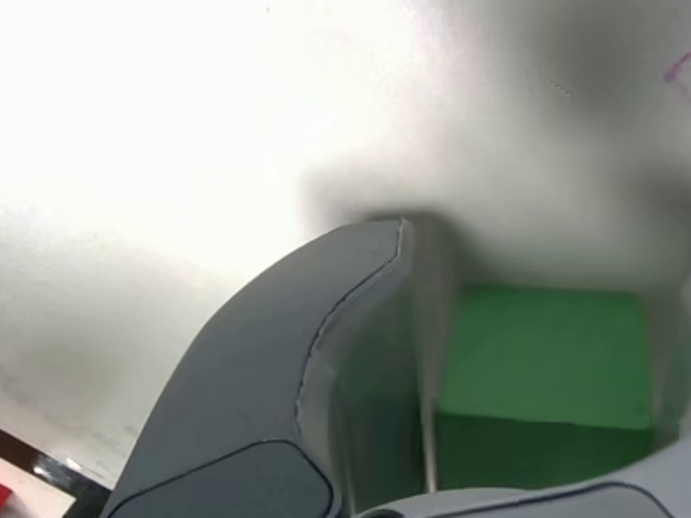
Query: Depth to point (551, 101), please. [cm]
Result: Around 12.2 centimetres.
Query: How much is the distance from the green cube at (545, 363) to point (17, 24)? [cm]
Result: It comes to 12.5 centimetres.
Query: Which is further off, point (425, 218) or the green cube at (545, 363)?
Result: Point (425, 218) lies farther out.
